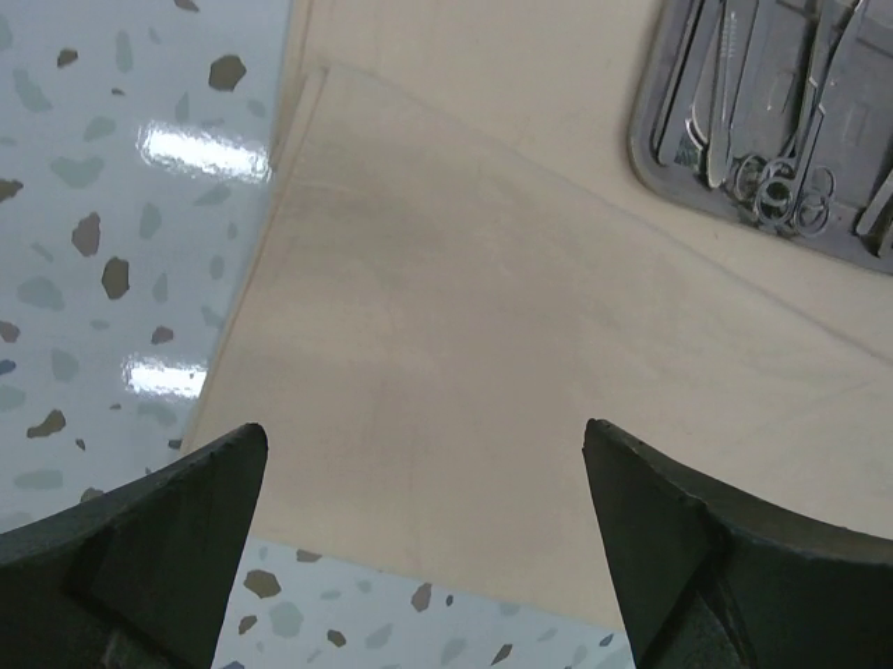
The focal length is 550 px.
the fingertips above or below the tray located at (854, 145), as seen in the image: below
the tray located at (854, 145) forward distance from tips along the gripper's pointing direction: 23.3 centimeters
